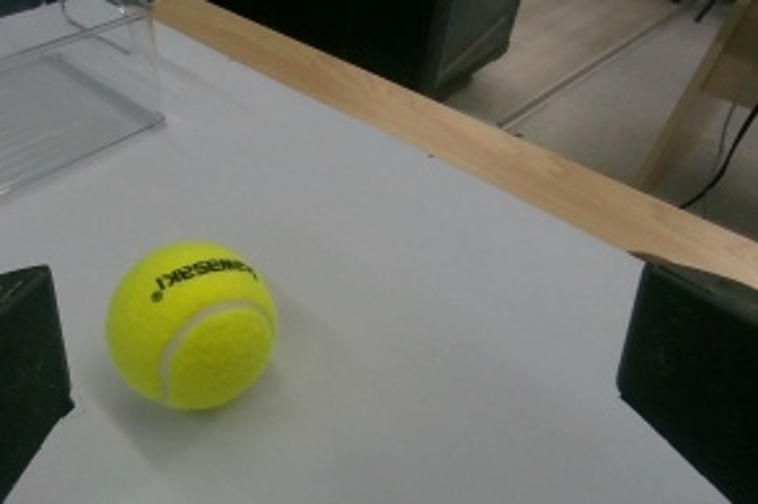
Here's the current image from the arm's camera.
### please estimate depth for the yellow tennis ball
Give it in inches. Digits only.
7.8

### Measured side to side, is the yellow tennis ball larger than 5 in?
no

